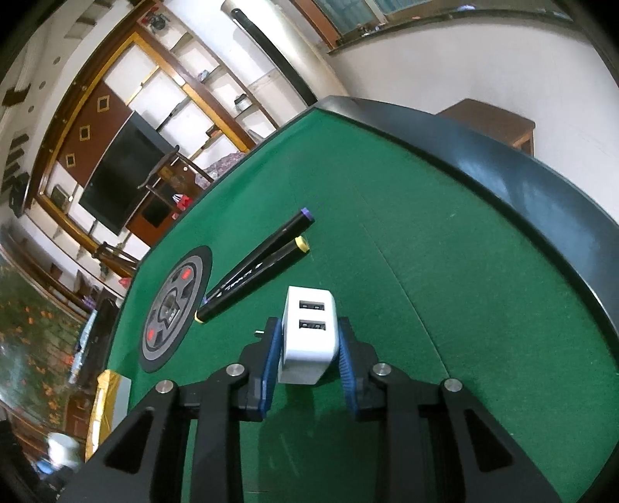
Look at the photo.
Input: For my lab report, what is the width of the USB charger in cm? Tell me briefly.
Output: About 2.5 centimeters, judging by the image.
